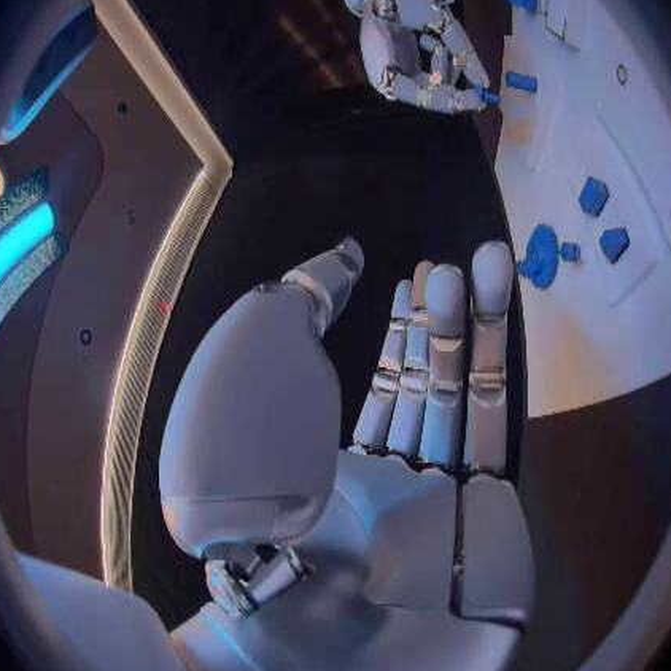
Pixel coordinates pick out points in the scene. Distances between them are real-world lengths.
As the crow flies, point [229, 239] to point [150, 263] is 22 in.
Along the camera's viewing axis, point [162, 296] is 43 in out.
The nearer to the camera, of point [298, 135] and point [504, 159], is point [504, 159].
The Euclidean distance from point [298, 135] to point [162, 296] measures 46 in.
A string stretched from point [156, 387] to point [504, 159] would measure 67 in.
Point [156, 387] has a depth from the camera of 41 in.
